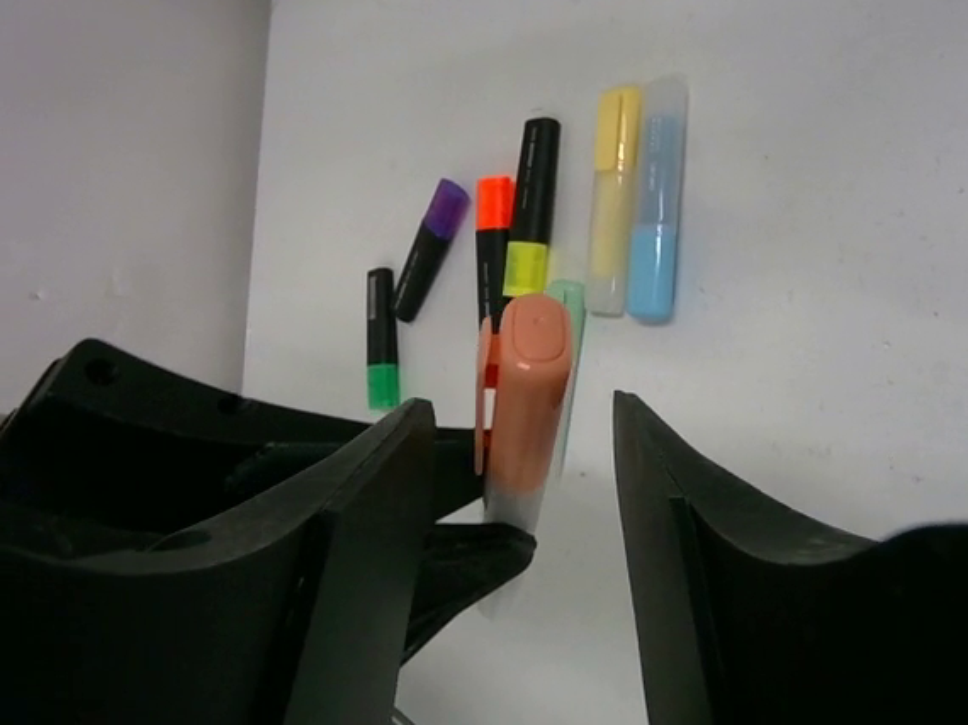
What's the pastel yellow highlighter at pixel x=620, y=104's width, in centimetres? Answer in JSON. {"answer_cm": 2}
From the image, estimate how long the pastel yellow highlighter at pixel x=620, y=104 really is. Measure in centimetres. Answer in JSON. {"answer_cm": 12}
